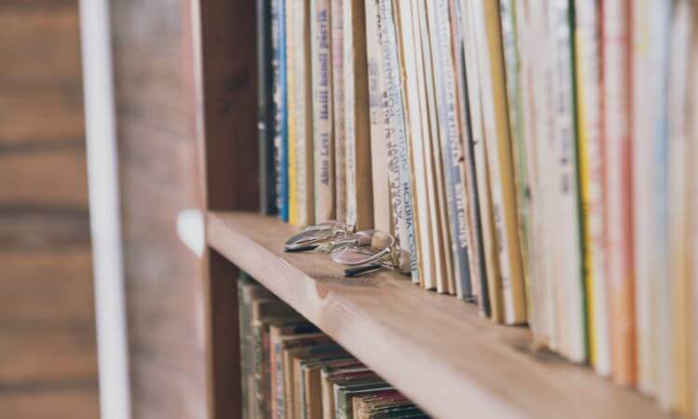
Prompt: camera to the eyeglasses at column 351, row 248 distance pls
(in centimetres) Just the number.
Response: 121.3

Prompt: From the camera, how far is the spot at column 643, row 42, in centimetres? Just the number.
Response: 84.7

Prompt: More than 62 cm between the camera and the spot at column 528, row 223?
Response: Yes

Prompt: Compute the norm of the vector from the spot at column 456, row 60 to the eyeglasses at column 351, row 248. (in centimetres) Just the number.
Response: 25.1

